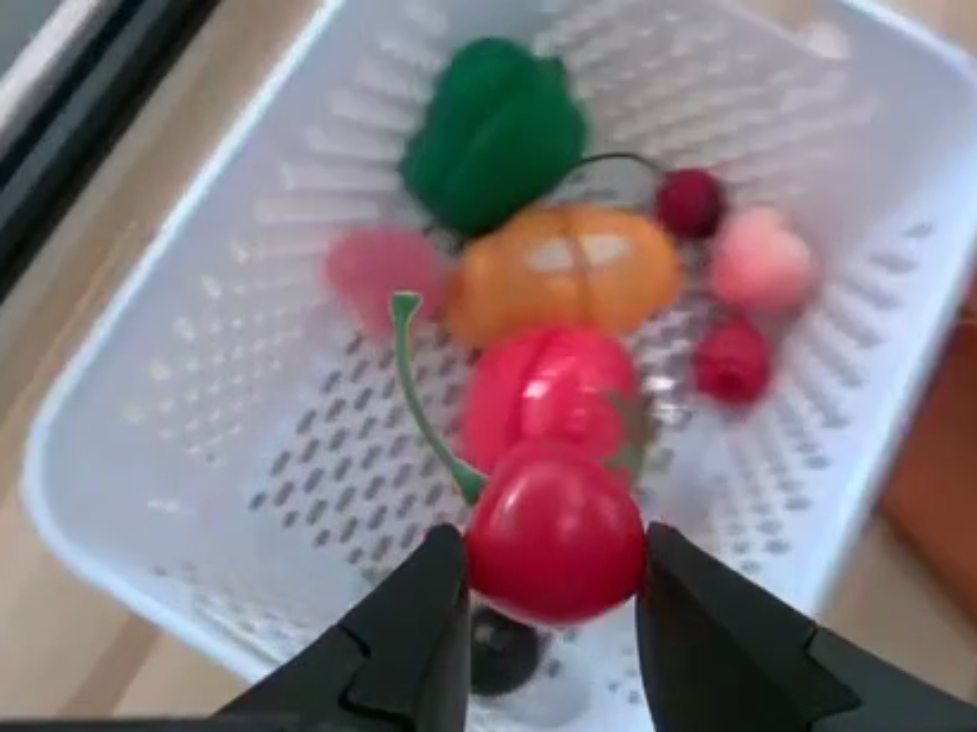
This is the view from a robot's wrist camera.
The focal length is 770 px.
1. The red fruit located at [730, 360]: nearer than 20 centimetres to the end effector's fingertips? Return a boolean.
true
